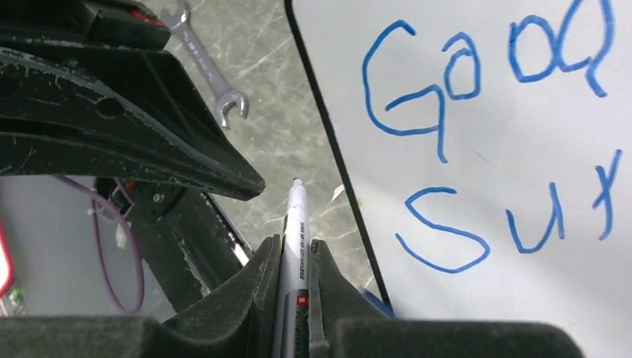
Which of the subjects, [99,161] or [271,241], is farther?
[99,161]

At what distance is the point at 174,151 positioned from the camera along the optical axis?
0.557 feet

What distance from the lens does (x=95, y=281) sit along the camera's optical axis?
54.9cm

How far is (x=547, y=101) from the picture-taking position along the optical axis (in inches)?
8.72

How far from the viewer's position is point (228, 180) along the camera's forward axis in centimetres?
18.9

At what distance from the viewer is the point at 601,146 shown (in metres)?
0.220

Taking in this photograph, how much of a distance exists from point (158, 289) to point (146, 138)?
38.7cm

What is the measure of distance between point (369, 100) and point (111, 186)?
1.448 ft

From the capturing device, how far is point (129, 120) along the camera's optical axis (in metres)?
0.153

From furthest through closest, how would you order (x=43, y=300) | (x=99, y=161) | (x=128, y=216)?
(x=43, y=300) → (x=128, y=216) → (x=99, y=161)

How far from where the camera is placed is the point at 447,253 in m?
0.277

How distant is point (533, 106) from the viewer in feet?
0.737

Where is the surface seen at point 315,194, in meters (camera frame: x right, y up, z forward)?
(-0.001, -0.016, 0.420)

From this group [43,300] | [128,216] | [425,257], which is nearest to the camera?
[425,257]

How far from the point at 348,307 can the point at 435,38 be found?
18.9cm

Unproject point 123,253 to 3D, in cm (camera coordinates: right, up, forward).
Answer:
(-25.3, -9.8, 53.2)

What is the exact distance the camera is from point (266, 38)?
483 millimetres

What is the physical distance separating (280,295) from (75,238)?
23.01 inches

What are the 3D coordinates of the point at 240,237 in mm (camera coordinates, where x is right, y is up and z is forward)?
(-84, -65, 454)

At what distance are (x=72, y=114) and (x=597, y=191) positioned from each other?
0.258m

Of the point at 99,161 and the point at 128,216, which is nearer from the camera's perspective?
the point at 99,161

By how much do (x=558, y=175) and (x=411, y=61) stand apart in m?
0.106

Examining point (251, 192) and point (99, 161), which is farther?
point (251, 192)
